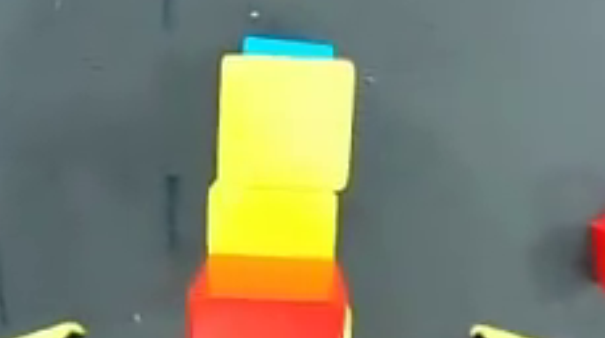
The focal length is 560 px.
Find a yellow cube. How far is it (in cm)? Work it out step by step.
Pixel: (286, 106)
Edge pixels: (221, 118), (353, 126)
Size in the image = sqrt((353 - 221)**2 + (126 - 118)**2) = 132 px
Real size ~ 3.0 cm
Depth = focal length * real size / size in the image = 560 * 3.0 / 132 = 12.7 cm
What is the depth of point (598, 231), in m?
0.21
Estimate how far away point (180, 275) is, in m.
0.22
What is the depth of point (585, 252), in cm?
21.5
